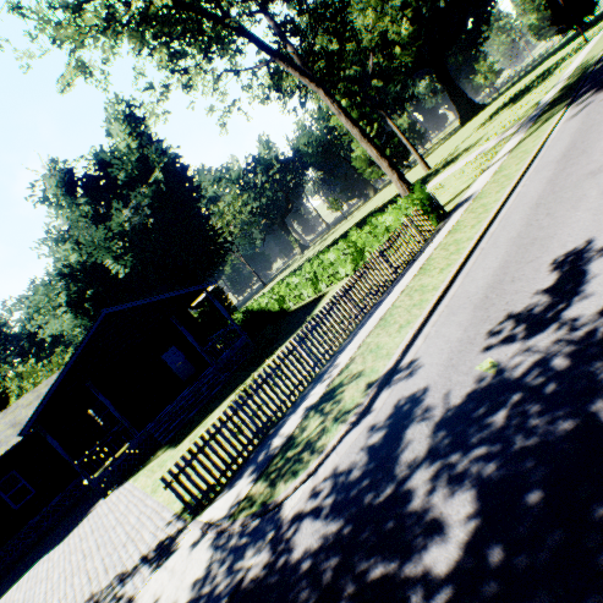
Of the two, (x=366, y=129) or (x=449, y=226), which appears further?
(x=366, y=129)

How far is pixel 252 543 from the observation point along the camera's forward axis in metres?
6.59

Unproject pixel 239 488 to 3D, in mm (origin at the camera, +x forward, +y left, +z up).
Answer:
(8569, 1337, -4021)

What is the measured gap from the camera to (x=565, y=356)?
514cm

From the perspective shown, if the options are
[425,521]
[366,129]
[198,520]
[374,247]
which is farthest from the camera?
[366,129]

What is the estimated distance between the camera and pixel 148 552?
30.8 ft

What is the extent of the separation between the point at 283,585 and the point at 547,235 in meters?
8.36

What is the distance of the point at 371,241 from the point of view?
1878 centimetres

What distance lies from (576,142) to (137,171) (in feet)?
108

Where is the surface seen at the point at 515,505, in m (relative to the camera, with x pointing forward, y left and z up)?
(3.94, -2.14, -2.03)

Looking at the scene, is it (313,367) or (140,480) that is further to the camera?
(140,480)

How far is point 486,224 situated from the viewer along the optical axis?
39.0ft

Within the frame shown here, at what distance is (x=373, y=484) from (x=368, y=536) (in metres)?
0.82

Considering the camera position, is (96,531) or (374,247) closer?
(96,531)

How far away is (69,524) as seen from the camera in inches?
728

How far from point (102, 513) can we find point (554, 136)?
23.7m

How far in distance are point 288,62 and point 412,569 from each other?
19.8 m

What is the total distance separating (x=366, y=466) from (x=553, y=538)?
3019mm

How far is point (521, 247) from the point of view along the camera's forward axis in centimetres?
896

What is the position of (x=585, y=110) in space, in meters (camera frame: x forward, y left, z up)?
(15.73, -11.67, 7.85)

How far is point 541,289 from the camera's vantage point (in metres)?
6.91

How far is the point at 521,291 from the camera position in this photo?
732 cm

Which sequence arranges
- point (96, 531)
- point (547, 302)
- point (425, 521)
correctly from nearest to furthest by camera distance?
point (425, 521), point (547, 302), point (96, 531)
